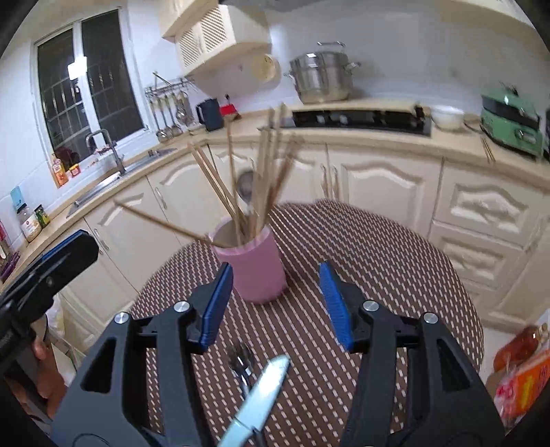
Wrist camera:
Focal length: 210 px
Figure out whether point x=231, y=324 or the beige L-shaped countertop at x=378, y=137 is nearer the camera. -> point x=231, y=324
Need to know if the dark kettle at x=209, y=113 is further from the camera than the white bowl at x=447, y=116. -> yes
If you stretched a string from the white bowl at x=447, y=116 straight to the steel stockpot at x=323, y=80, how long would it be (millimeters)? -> 525 millimeters
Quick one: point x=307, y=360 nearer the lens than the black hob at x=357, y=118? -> yes
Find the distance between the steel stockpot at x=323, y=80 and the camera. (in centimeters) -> 76.5 centimeters
